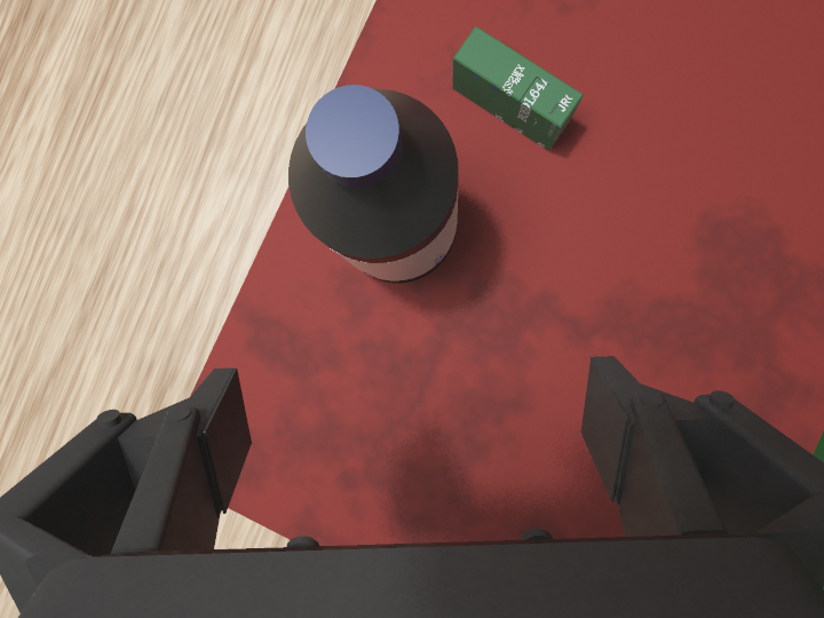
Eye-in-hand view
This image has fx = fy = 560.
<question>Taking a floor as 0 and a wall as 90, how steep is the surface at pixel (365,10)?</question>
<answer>2°</answer>
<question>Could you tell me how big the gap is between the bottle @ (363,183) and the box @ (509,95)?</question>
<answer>4.9 cm</answer>
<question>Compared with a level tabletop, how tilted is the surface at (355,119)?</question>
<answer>0°</answer>
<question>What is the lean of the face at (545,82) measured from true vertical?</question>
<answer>90°</answer>
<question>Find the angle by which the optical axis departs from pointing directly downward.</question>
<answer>5°</answer>
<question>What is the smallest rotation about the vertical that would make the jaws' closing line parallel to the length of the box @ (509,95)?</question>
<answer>37°</answer>
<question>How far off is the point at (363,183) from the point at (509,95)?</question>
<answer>14.1 cm</answer>
